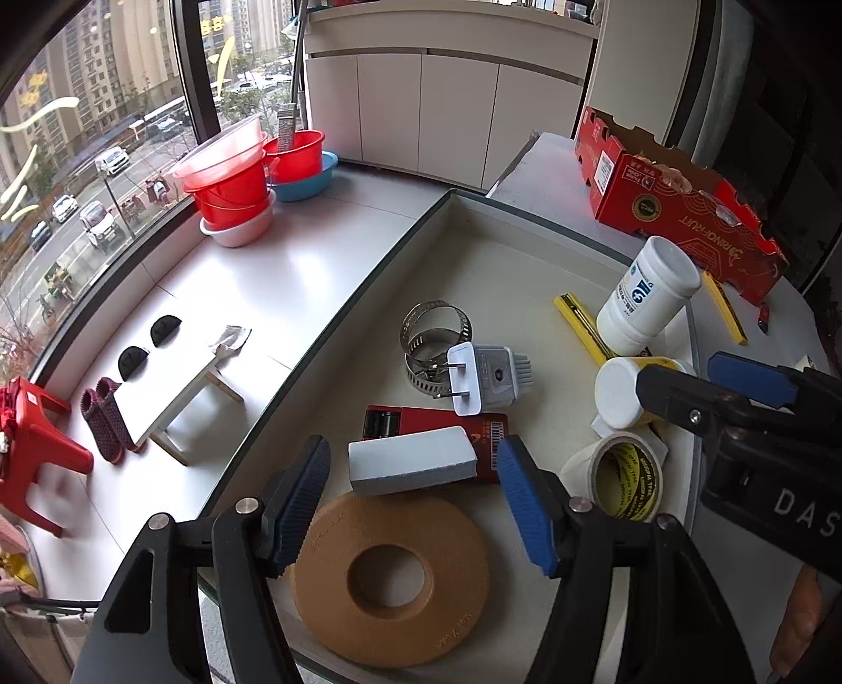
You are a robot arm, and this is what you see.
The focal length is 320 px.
Looking from the camera, should the label 'the bottle near (662, 279) is on the right of the white block near (434, 456)' be rejected?
A: no
B: yes
A
In which direction, rightward or leftward from the camera, would a sideways sweep of the white block near (434, 456) bring it into contact with the bottle near (662, 279)?
A: leftward
B: rightward
B
To get the red box near (609, 177) out of the picture by the longest sideways route, do I slide it left or right?
A: right
B: left
B
